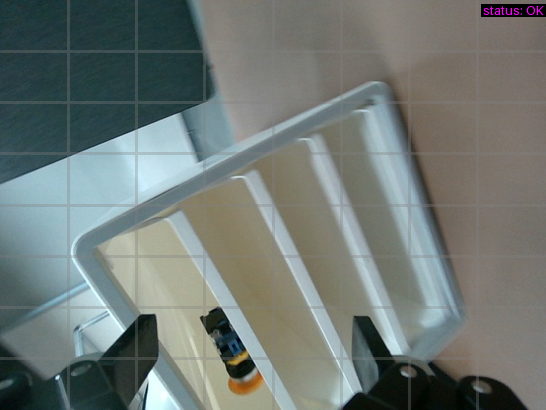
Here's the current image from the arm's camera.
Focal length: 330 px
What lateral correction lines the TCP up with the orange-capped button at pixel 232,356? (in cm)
left: 2.8 centimetres

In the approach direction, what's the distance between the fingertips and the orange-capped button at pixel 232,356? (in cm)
12.1 centimetres

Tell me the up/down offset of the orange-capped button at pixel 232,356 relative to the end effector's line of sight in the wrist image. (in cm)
down: 7.9 centimetres

